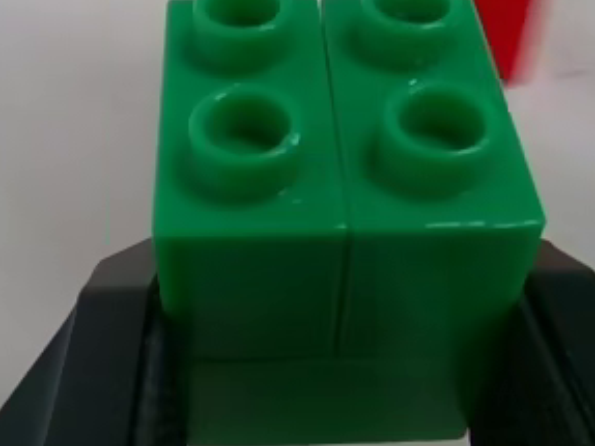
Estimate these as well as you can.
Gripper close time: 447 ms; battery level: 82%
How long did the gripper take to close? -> 447 ms
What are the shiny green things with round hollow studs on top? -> Toy building bricks
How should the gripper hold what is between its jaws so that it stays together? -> Squeeze evenly from both sides
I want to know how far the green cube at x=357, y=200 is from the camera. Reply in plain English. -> Depth: 0.072 m.
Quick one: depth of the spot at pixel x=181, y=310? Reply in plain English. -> Close to 0.076 m.
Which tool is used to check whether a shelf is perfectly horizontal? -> A spirit level
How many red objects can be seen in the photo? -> One
